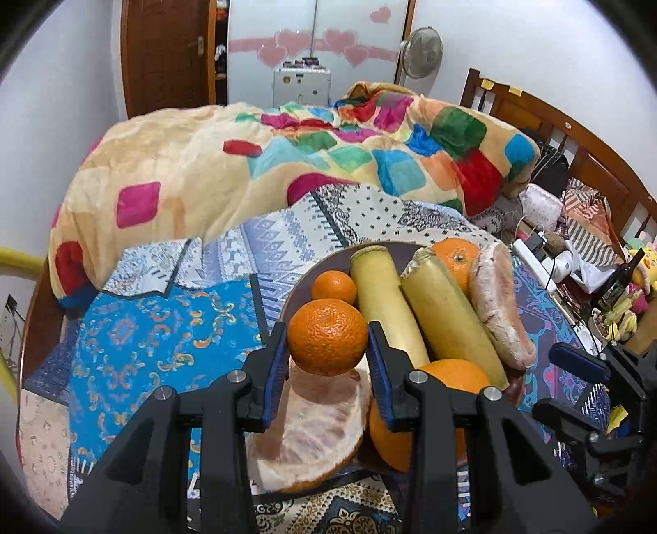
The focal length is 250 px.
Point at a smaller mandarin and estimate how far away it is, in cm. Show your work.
Position in the image: (334, 286)
Edge pixels: (312, 283), (356, 289)
Apparent size = √((356 - 312)² + (289 - 283)²) = 44 px
Actual size ≈ 3.1 cm
Distance from the camera = focal length × actual size / apparent size = 250 × 3.1 / 44 = 17.6 cm
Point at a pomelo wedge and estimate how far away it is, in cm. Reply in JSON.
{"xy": [498, 304], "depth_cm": 13.7}
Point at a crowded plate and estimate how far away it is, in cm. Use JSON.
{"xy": [302, 283], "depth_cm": 19.4}
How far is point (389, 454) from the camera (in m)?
0.088
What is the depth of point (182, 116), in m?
0.566
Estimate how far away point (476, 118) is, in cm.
49.8
